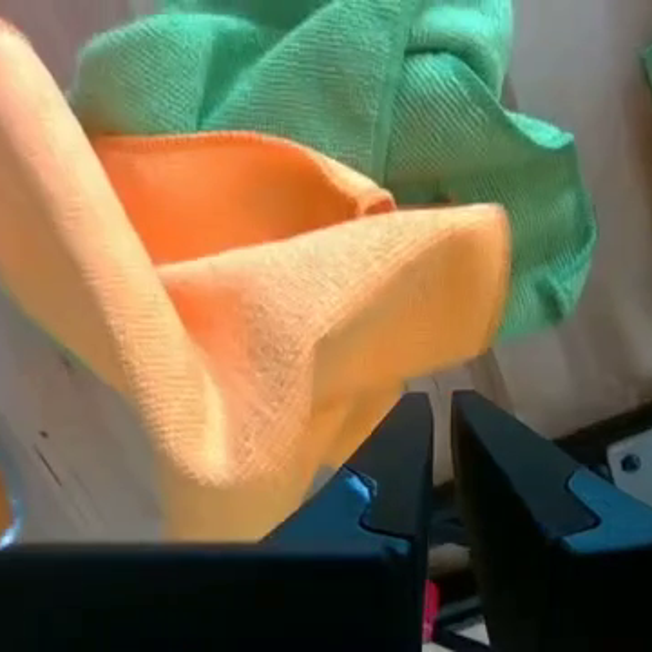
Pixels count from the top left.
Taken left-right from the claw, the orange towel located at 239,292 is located 5.7 cm to the left.
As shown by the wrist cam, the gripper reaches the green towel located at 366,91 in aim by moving up.
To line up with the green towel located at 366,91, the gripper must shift left.
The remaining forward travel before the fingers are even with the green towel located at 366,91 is 11.9 cm.
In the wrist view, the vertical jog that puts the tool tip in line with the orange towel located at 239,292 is 0.4 cm up.
